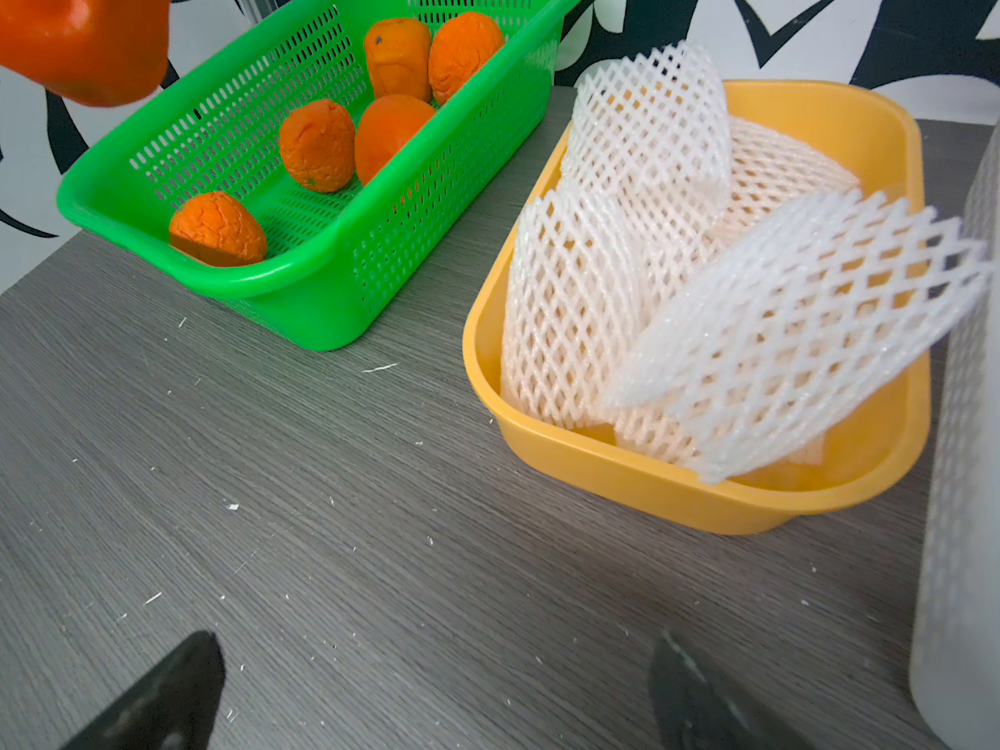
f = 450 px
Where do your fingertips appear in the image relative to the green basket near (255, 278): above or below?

Below.

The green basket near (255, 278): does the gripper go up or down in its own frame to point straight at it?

Up.

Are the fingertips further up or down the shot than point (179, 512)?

Down.

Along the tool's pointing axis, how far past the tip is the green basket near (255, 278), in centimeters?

14.7 cm.

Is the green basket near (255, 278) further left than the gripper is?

Yes.

